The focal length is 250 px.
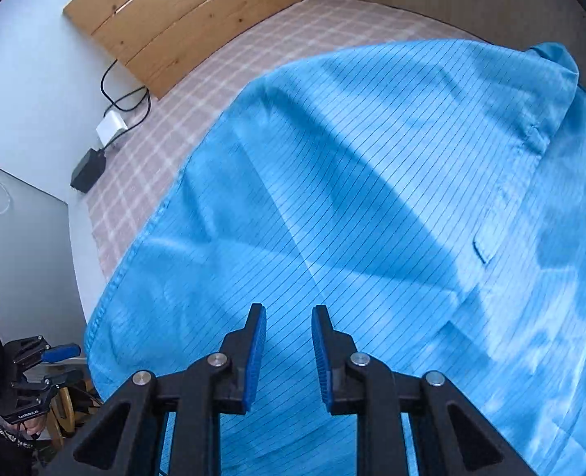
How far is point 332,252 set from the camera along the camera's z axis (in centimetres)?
15.4

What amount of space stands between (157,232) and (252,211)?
0.092 m

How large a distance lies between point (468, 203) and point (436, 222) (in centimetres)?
3.1

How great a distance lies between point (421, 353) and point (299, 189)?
13.2 centimetres

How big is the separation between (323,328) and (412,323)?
0.064 metres

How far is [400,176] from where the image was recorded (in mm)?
145

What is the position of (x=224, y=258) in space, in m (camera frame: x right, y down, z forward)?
(-0.048, 0.014, 0.173)

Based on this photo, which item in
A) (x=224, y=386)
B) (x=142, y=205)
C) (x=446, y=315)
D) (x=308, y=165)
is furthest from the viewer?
(x=142, y=205)

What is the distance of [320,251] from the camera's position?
0.157 metres

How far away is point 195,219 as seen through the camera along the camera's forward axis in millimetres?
190

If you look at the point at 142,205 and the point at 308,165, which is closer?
the point at 308,165

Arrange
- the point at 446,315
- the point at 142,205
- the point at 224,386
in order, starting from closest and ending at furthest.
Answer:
the point at 224,386
the point at 446,315
the point at 142,205

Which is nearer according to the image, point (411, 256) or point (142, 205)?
point (411, 256)

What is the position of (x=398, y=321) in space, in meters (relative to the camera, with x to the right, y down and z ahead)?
(0.061, 0.047, 0.130)

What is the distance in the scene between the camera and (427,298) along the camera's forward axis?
129mm

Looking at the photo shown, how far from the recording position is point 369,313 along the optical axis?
0.448 feet

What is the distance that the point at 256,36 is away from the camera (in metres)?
0.271

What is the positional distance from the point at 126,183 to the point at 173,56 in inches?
7.71

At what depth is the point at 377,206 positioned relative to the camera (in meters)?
0.147

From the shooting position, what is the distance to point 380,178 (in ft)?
0.480

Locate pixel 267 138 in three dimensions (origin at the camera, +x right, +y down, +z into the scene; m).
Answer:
(-0.020, -0.079, 0.187)

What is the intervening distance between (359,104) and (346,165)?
0.178 feet

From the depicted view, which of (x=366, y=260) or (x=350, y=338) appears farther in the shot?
(x=366, y=260)
